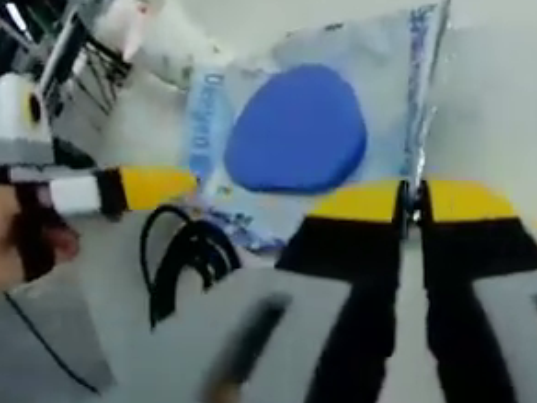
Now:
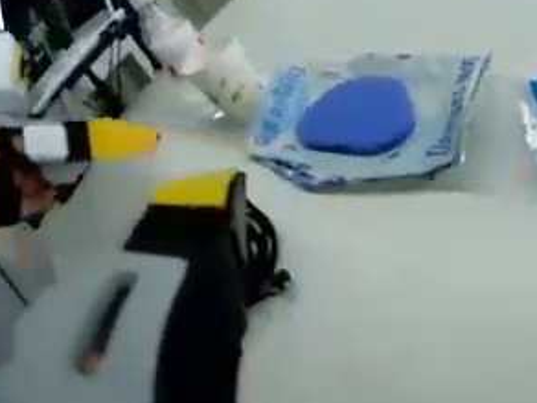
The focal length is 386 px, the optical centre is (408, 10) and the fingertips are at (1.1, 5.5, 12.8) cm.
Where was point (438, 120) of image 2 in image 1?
[396, 126]
